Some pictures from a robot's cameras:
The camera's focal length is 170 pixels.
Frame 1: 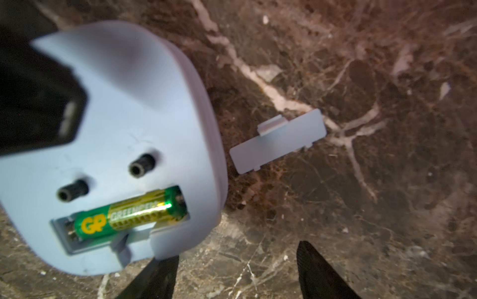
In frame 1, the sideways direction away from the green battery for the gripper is right.
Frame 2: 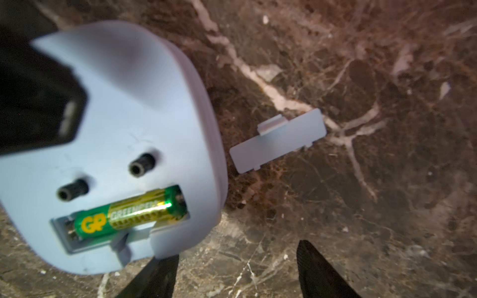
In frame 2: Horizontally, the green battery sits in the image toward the left.
